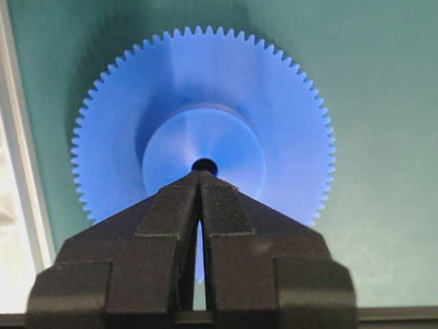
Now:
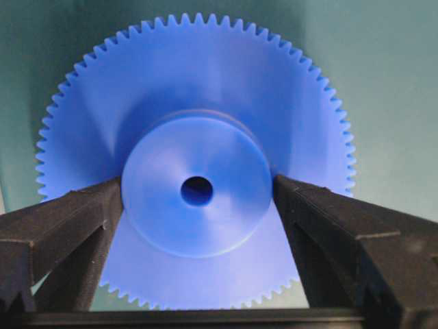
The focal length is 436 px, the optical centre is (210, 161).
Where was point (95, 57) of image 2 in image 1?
[117, 66]
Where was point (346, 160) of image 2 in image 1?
[326, 139]
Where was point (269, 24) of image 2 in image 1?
[255, 31]
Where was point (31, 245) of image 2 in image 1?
on the gripper
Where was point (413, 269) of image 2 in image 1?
on the gripper
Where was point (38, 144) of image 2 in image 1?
[72, 140]
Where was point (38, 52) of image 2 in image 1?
[70, 66]
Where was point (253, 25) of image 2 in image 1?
[242, 32]
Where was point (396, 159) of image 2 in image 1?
[372, 137]
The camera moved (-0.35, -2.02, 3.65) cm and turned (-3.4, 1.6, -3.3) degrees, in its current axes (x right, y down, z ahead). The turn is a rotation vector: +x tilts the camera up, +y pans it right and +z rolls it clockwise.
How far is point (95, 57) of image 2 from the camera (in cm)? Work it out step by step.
In image 1: (117, 66)
Lens distortion: small
With the camera's turn undone = (117, 66) rotated by (3.4, -1.6, 3.3) degrees = (109, 32)
Parallax in y = 32 − 57 = -25 px
Pixels from centre = 32 − 161 = -129 px
Depth = (focal length × move down − pixels from centre × move ahead) ÷ parallax = (436 × (-2.02) − (-129) × 3.65) ÷ (-25) = (-880.72 − (-470.85)) ÷ (-25) = -409.87 ÷ (-25) = 16.4 cm
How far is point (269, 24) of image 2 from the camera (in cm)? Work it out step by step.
In image 1: (255, 31)
Lens distortion: small
With the camera's turn undone = (255, 31) rotated by (3.4, -1.6, 3.3) degrees = (252, 5)
Parallax in y = 5 − 24 = -19 px
Pixels from centre = 5 − 161 = -156 px
Depth = (focal length × move down − pixels from centre × move ahead) ÷ parallax = (436 × (-2.02) − (-156) × 3.65) ÷ (-19) = (-880.72 − (-569.4)) ÷ (-19) = -311.32 ÷ (-19) = 16.4 cm
